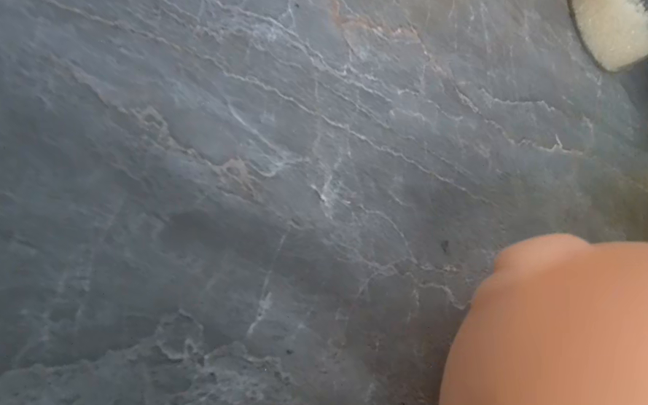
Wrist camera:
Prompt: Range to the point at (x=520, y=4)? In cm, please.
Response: 25.1 cm.

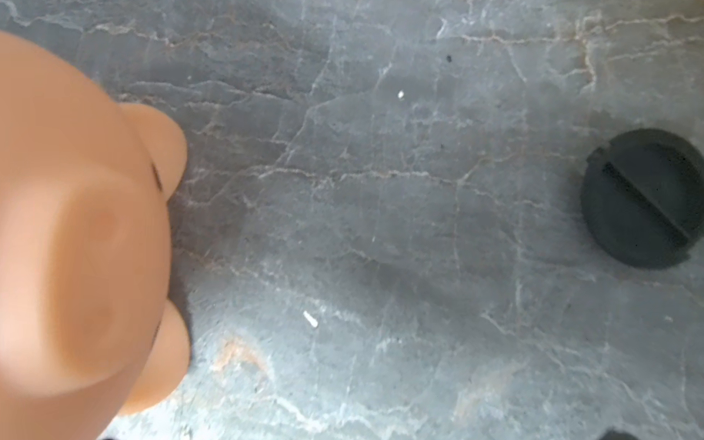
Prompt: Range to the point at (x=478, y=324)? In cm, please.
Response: 15.9 cm.

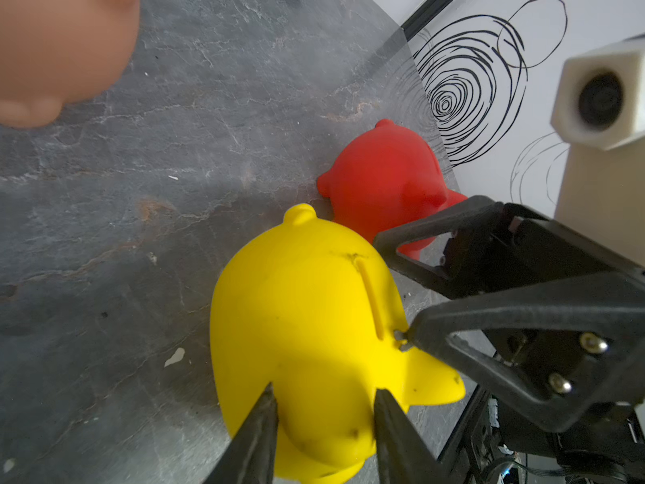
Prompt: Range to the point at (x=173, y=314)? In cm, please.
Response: 15.7 cm.

